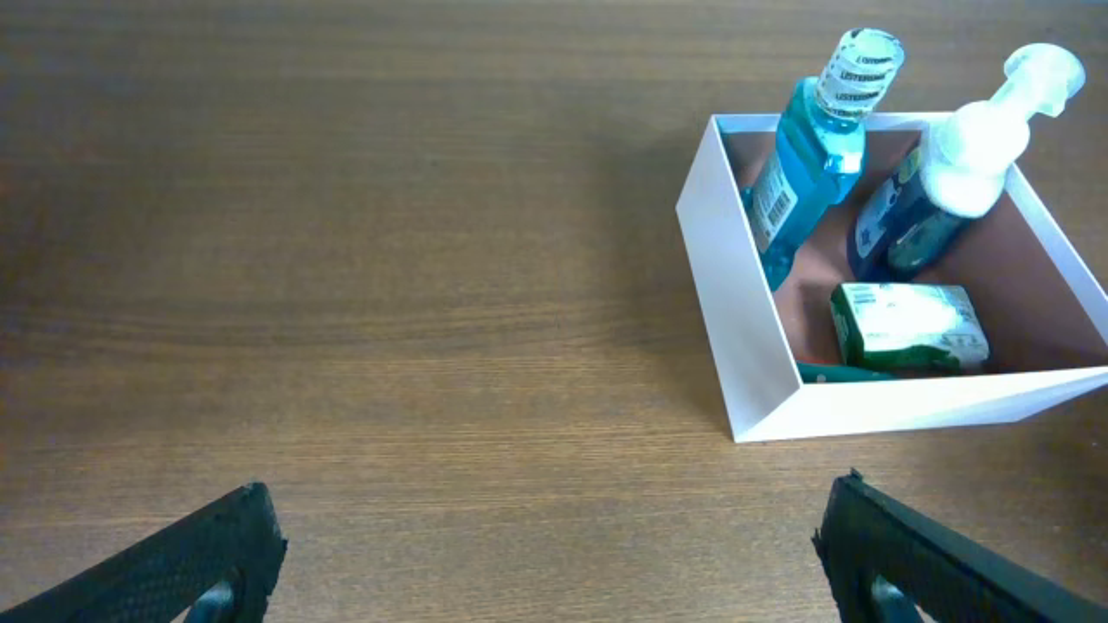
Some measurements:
For a 3 centimeters opening, is the green packet at pixel column 906, row 322 narrow enough?

no

Actual length of the green packet at pixel column 906, row 322, please. No need to be exact.

9 centimeters

From this vantage point, how far off is the green packet at pixel column 906, row 322? No need to be exact.

37 centimeters

